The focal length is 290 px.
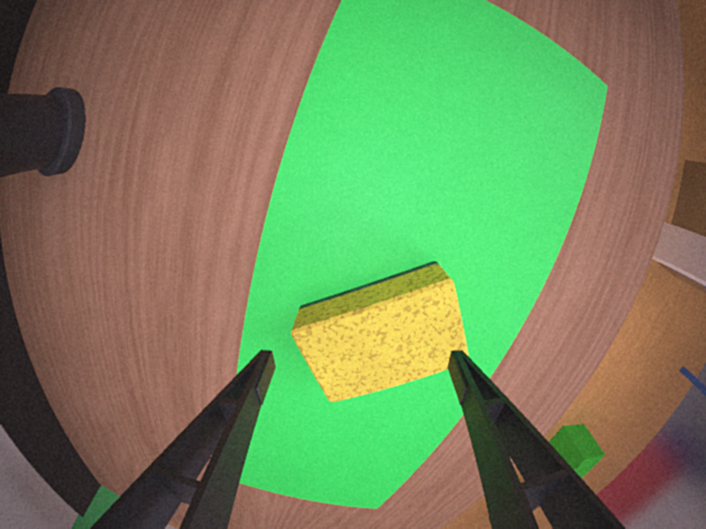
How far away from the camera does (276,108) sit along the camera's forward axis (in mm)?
176

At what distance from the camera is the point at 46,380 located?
0.938 ft

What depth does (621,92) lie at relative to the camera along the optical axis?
6.18 inches

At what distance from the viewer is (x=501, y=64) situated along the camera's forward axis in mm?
161

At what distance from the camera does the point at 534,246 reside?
208mm

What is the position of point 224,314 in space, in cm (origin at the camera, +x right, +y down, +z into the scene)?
(-10.9, 4.3, 22.8)

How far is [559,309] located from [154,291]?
1.250ft

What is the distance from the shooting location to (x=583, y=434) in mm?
1289

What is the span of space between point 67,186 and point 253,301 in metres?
0.238

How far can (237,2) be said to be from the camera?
0.473 feet

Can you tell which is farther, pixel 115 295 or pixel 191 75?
pixel 115 295

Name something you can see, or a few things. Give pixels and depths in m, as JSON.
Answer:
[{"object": "sponge", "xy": [381, 332], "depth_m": 0.187}]

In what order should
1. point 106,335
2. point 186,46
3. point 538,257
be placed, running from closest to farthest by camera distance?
1. point 186,46
2. point 538,257
3. point 106,335

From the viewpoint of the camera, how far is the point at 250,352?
239 mm

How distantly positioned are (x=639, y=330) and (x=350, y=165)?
6.806 ft

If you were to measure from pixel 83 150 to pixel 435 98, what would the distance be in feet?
1.022

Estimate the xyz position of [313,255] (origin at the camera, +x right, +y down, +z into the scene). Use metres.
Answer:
(-0.028, -0.007, 0.210)

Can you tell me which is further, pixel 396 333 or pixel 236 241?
pixel 236 241
